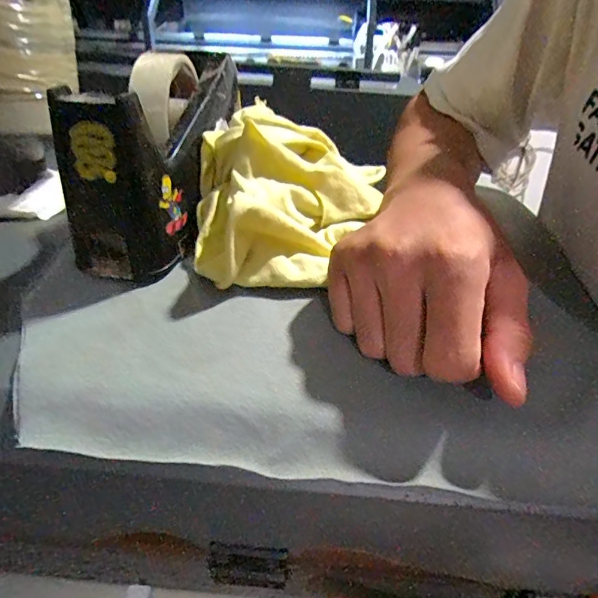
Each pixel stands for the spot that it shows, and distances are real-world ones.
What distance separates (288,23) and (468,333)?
1749mm

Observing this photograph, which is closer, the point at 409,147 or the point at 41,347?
the point at 41,347

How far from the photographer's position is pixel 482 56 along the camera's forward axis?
1.103 feet

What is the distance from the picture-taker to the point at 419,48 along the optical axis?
1581mm

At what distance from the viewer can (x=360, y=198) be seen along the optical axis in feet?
0.96

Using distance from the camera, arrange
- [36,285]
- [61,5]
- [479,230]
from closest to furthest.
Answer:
[479,230], [36,285], [61,5]

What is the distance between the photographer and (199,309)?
0.24 meters

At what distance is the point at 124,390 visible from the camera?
20.1 cm

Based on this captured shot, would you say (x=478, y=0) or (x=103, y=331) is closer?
(x=103, y=331)

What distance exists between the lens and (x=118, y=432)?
0.19 metres

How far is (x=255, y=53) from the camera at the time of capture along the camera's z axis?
165.7cm

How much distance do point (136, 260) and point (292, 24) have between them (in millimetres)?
1673

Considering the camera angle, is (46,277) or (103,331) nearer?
(103,331)

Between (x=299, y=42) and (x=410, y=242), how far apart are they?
172.9 centimetres

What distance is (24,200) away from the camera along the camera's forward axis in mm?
312

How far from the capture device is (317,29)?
164.9cm

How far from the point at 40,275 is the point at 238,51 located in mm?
1644

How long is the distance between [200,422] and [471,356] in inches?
4.81

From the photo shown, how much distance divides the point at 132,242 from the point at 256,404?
0.12 m

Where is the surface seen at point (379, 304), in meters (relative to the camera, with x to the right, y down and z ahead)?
(0.039, 0.002, 0.204)

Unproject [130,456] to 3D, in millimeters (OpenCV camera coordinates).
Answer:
(-74, 69, 187)

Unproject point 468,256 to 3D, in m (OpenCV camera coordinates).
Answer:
(0.072, -0.018, 0.183)

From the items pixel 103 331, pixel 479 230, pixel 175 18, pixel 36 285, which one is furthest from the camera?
pixel 175 18
